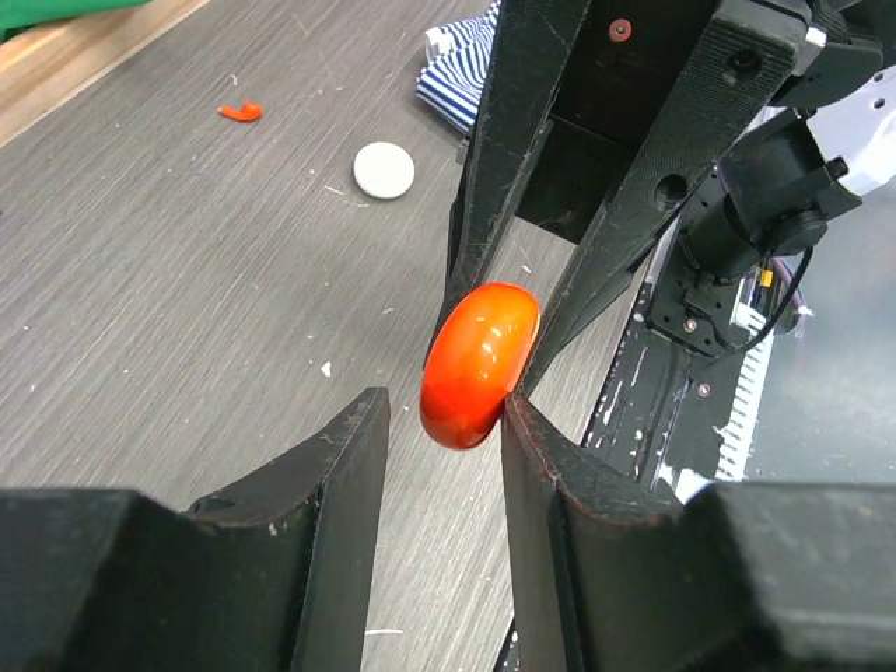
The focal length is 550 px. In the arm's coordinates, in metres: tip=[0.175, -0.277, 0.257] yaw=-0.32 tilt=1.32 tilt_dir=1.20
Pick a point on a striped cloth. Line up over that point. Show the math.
Striped cloth: at (458, 48)
Going straight down, the gripper lands at: (439, 400)
Offset right in the picture ≈ 0.047 m
Offset up in the picture ≈ 0.390 m
Picture right, in the arm's axes = (cos(yaw), sin(yaw)) = (cos(-0.32), sin(-0.32)) = (0.949, -0.315)
Picture up, in the arm's axes = (-sin(yaw), cos(yaw)) = (0.315, 0.949)
Move = offset right × picture right + offset up × picture up = 0.047 × (0.949, -0.315) + 0.390 × (0.315, 0.949) = (0.167, 0.355) m
Target = tip + move = (0.175, -0.277) + (0.167, 0.355) = (0.342, 0.078) m
Length of the move = √(0.167² + 0.355²) = 0.392 m
Lined up already (within 0.02 m)? 0.392 ≥ 0.02, so no
